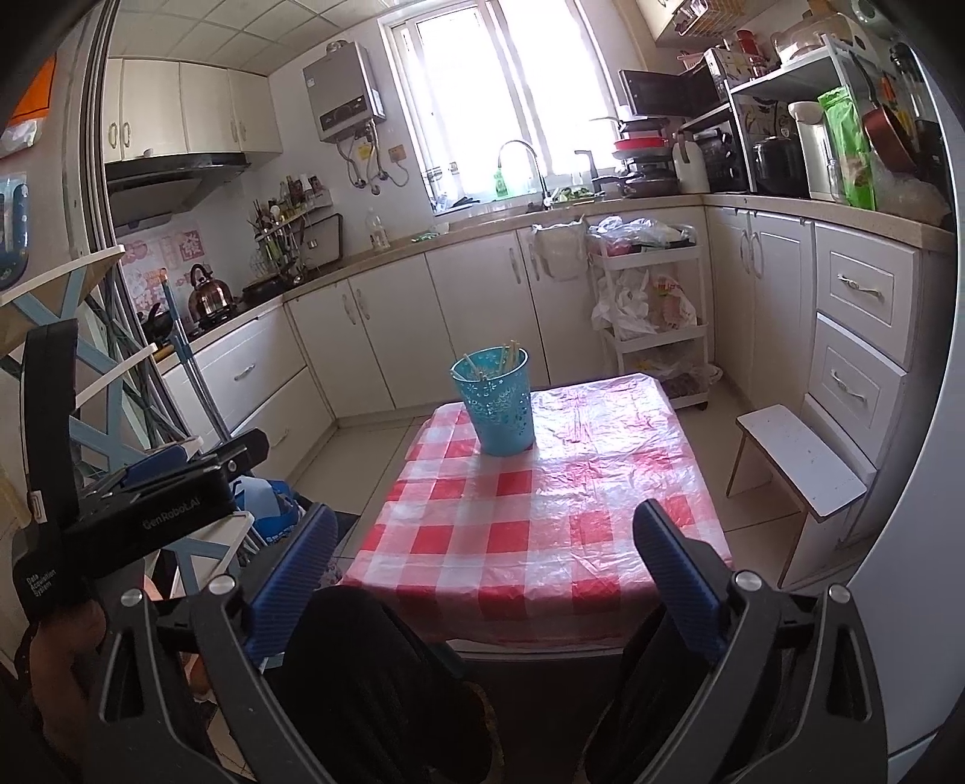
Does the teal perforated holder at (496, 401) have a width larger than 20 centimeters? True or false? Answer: False
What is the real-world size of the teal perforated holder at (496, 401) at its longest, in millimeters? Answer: 199
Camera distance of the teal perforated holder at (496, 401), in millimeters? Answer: 587
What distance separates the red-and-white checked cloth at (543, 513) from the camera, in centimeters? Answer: 50.3
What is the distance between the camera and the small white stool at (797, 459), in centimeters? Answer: 59.5
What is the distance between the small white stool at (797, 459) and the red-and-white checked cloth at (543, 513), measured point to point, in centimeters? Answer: 61.2
